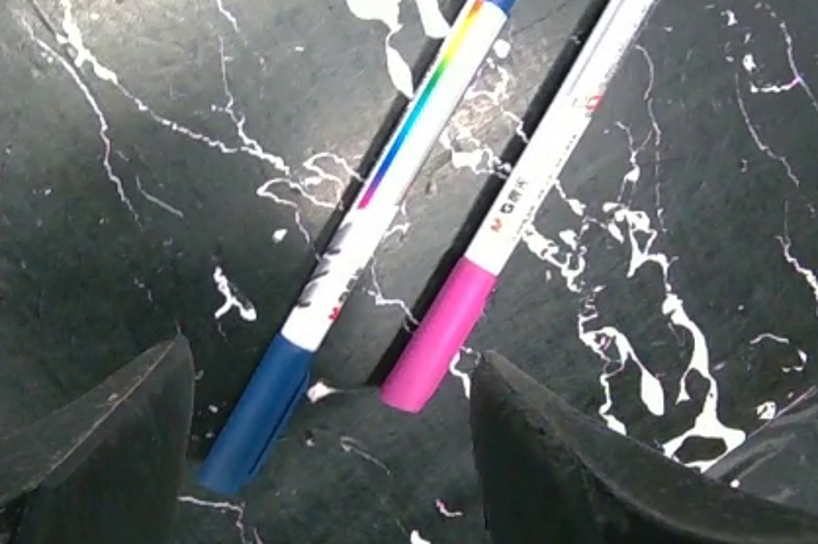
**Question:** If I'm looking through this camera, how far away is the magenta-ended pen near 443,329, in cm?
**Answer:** Roughly 19.3 cm

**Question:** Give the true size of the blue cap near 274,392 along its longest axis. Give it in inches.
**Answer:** Roughly 1.6 in

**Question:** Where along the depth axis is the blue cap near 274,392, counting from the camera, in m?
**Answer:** Roughly 0.187 m

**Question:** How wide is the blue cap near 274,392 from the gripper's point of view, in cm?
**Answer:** Roughly 1.3 cm

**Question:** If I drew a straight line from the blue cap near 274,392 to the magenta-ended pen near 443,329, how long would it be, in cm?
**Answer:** Roughly 4.5 cm

